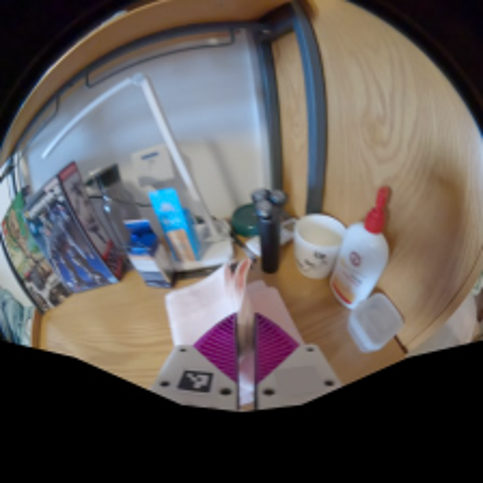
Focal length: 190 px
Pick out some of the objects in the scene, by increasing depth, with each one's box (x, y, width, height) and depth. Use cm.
- clear plastic container: [347, 293, 56, 58], 21.0 cm
- white bottle with red pump: [330, 188, 60, 120], 21.2 cm
- clear plastic bottle: [86, 164, 54, 86], 29.9 cm
- blue toothpaste box: [149, 188, 52, 75], 32.6 cm
- white cup: [293, 213, 52, 65], 33.9 cm
- white desk lamp: [41, 73, 192, 199], 41.7 cm
- green round container: [231, 203, 28, 34], 45.7 cm

